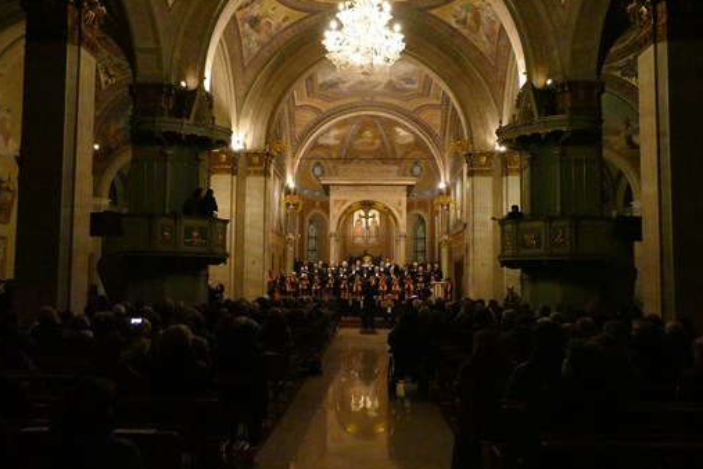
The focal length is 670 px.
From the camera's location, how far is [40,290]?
8.87 metres

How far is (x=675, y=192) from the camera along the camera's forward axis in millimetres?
8780

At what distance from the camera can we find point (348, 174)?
37006 mm

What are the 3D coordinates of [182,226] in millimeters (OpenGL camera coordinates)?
(-3331, 151, -13213)

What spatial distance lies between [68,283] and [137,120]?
5.82 m

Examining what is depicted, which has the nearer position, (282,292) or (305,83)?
(282,292)

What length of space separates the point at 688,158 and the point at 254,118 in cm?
1439

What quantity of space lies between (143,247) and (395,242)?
1012 inches

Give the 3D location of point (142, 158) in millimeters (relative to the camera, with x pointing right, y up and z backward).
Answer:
(-4523, 1633, -14474)

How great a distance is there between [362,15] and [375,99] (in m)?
16.0

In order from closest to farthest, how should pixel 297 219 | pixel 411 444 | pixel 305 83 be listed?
pixel 411 444 < pixel 305 83 < pixel 297 219

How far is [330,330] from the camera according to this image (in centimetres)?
1708

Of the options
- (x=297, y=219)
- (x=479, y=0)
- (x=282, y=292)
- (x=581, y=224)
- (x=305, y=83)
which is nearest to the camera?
(x=581, y=224)

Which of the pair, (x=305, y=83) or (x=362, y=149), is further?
(x=362, y=149)

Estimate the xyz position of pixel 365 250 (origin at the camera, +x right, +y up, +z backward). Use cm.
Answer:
(82, -94, -4002)

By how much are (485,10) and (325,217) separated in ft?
67.8

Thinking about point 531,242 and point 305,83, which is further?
point 305,83

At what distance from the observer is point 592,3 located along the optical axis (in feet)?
43.9

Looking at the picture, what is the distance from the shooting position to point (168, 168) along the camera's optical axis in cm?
1448

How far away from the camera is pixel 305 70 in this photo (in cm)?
2135

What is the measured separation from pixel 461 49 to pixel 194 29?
9154 millimetres

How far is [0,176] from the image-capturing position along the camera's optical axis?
16421 mm

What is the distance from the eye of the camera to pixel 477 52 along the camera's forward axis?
2040cm
